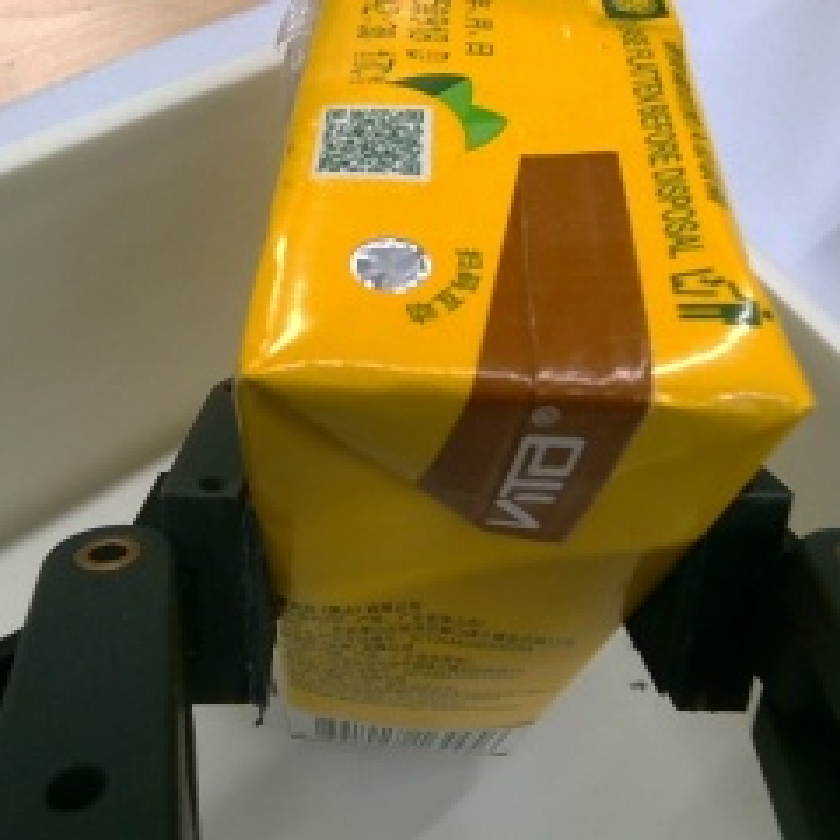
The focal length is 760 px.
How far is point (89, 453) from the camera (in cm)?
15.4
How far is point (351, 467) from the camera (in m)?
0.067
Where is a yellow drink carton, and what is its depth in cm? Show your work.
Pixel: (495, 404)
Edge pixels: (239, 376), (799, 376)
Apparent span = 799 - 239 = 560 px
True span ≈ 4.4 cm
Distance from the camera = focal length × true span / apparent span = 760 × 4.4 / 560 = 6.0 cm
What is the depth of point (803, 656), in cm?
7.1
